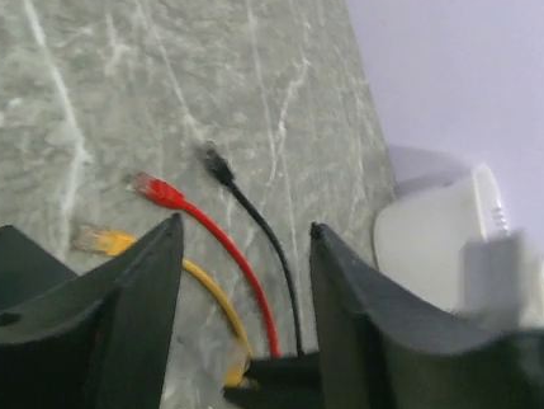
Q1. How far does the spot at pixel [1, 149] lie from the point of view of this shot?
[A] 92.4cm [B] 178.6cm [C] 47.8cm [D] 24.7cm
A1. D

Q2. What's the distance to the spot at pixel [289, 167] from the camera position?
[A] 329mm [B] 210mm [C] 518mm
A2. C

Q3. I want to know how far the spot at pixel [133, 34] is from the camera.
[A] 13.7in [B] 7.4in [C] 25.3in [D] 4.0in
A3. A

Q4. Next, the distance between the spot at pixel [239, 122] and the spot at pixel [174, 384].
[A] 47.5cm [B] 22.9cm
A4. B

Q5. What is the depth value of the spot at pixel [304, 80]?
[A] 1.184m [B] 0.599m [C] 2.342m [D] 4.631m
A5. B

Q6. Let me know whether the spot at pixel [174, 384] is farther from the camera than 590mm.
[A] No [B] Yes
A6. A

